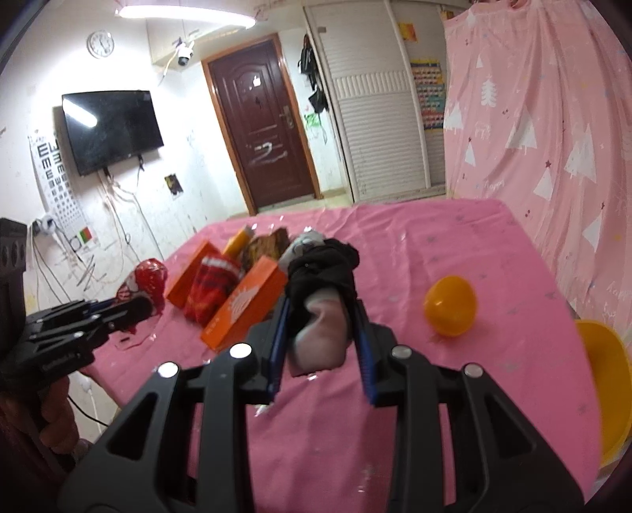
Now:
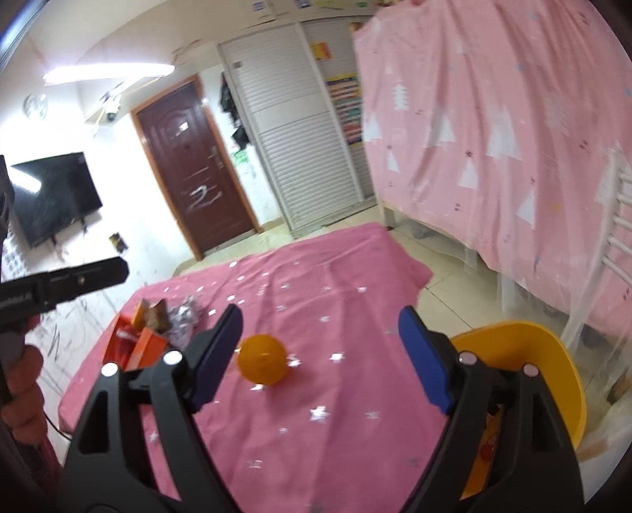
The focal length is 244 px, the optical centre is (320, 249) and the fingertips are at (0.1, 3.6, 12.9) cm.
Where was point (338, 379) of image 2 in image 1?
[523, 333]
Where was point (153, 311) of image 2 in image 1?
[269, 239]
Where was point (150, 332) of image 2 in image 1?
[273, 262]
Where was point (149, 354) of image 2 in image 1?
[268, 291]
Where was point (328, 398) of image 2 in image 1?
[519, 348]
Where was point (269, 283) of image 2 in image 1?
[407, 234]
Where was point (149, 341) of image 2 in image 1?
[272, 274]
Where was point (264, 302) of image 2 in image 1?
[409, 251]
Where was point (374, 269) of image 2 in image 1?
[518, 240]
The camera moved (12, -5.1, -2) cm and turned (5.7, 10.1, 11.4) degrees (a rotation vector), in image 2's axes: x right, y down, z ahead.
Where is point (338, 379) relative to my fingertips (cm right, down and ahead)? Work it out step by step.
Same point in image 1: (523, 333)
Lens distortion: too large to triangulate
Depth ≈ 16.3 cm
Right of the camera ≈ 1.3 cm
Down from the camera ≈ 9.7 cm
From the fingertips = (right, down, depth) - fingertips = (1.3, 9.7, 16.3) - (0.1, 3.6, 12.9) = (1.2, 6.1, 3.4) cm
Would the fingertips close on that exact spot? no
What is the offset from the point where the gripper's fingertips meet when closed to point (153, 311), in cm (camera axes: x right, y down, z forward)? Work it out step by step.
Same point in image 1: (269, 239)
Lens distortion: too large to triangulate
Depth ≈ 24.5 cm
Right of the camera ≈ -20.9 cm
Down from the camera ≈ 7.7 cm
From the fingertips = (right, down, depth) - fingertips = (-20.9, 7.7, 24.5) - (0.1, 3.6, 12.9) = (-21.0, 4.1, 11.6) cm
Would the fingertips close on that exact spot? no
